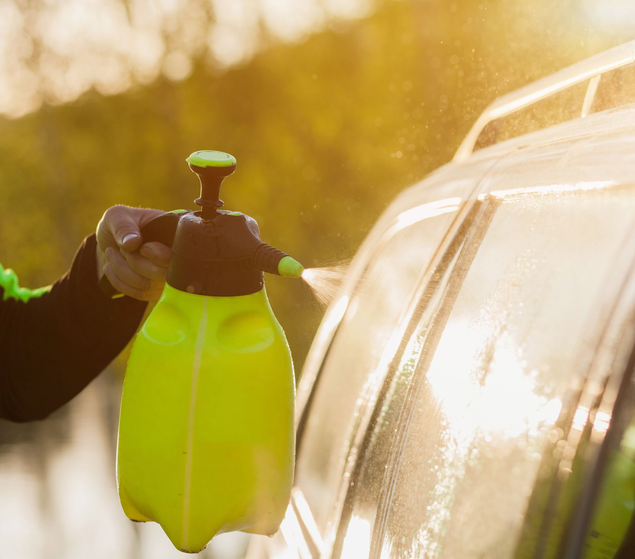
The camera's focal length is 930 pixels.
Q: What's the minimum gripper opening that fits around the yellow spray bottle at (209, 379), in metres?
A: 0.132 m
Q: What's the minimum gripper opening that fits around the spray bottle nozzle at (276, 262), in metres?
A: 0.019 m
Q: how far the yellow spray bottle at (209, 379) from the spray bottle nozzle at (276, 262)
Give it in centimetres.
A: 10.5 cm
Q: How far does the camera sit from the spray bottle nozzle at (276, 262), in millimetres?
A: 726 mm
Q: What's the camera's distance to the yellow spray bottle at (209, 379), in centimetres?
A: 72.9 cm
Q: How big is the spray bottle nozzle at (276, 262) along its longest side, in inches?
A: 1.6 in
